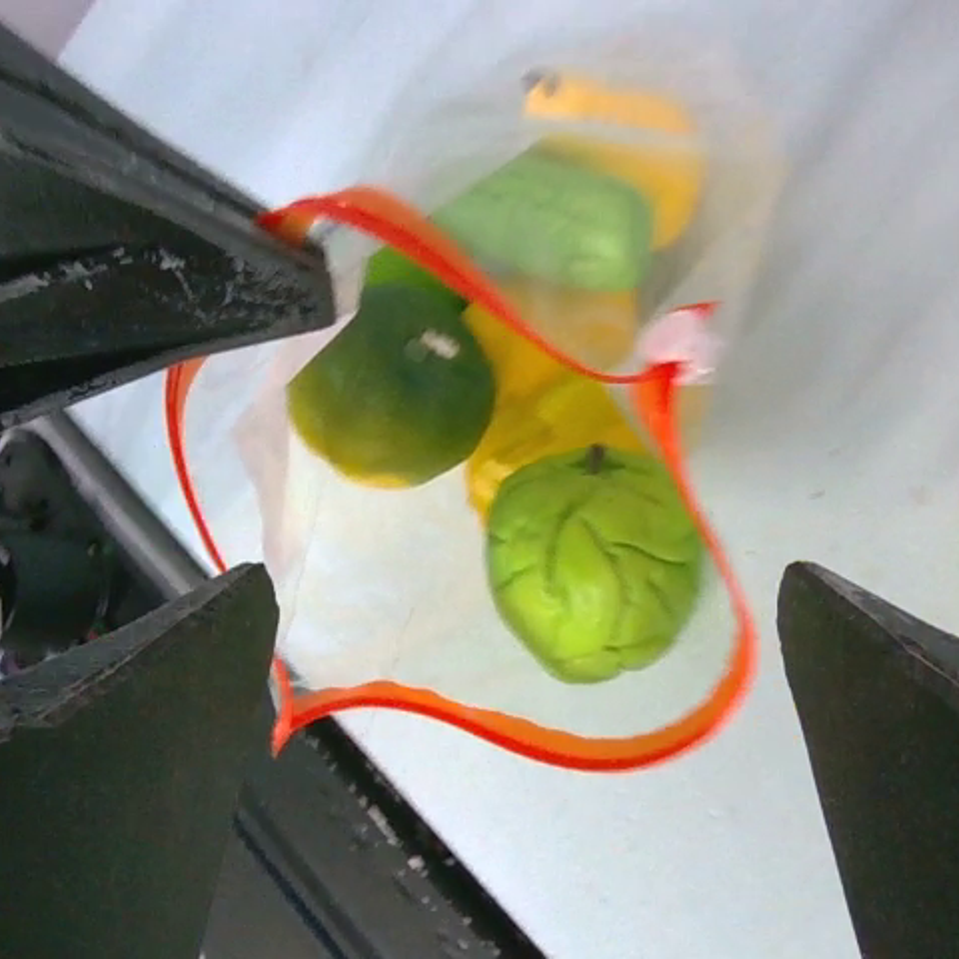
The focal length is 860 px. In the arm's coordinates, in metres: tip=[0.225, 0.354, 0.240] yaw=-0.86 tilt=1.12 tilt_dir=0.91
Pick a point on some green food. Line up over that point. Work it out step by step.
Green food: pixel (594, 548)
Spot straight below the gripper: (667, 611)
Error right in the picture ~ -0.018 m
Error up in the picture ~ 0.016 m
Picture right, in the arm's axes = (cos(yaw), sin(yaw)) = (cos(-0.86), sin(-0.86)) = (0.652, -0.758)
Picture up, in the arm's axes = (-sin(yaw), cos(yaw)) = (0.758, 0.652)
Move = error right * picture right + error up * picture up = -0.018 * (0.652, -0.758) + 0.016 * (0.758, 0.652) = (0.000, 0.024) m
Target = tip + move = (0.225, 0.354) + (0.000, 0.024) = (0.225, 0.378) m
Distance to move = sqrt(0.000**2 + 0.024**2) = 0.024 m
Lined up to begin with (within 0.02 m)? 0.024 >= 0.02, so no
